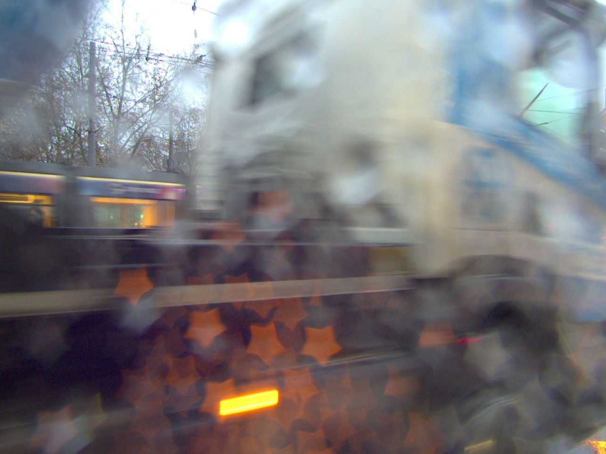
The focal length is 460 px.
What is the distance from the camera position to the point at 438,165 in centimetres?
180

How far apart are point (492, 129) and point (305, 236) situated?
945 millimetres

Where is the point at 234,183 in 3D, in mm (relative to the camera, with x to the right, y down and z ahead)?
(-354, -213, 2332)

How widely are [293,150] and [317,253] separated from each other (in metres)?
0.47

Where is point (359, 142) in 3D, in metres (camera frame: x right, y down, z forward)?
(0.20, -0.29, 1.67)

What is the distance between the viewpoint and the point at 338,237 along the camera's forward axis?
1825 mm

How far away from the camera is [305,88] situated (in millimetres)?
2063

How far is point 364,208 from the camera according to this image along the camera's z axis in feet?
5.56

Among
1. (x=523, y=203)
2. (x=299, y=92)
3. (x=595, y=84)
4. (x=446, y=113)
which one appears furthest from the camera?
(x=595, y=84)

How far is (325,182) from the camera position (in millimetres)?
1888

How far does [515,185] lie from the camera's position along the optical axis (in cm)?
228

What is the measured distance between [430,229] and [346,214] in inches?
12.7

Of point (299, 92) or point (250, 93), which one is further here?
point (250, 93)

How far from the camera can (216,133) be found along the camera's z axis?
9.06 ft

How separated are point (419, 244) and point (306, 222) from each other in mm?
469

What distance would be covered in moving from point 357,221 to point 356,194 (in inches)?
4.2

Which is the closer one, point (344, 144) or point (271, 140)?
point (344, 144)

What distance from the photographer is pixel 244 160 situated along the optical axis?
240 centimetres

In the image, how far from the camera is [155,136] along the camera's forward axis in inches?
135

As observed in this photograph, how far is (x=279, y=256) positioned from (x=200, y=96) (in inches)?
58.2

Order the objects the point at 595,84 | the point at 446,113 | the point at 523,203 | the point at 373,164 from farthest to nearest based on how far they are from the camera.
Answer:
the point at 595,84 > the point at 523,203 > the point at 446,113 > the point at 373,164

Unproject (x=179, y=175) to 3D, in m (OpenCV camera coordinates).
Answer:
(-0.78, -0.31, 2.86)

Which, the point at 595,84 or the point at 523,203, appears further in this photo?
the point at 595,84
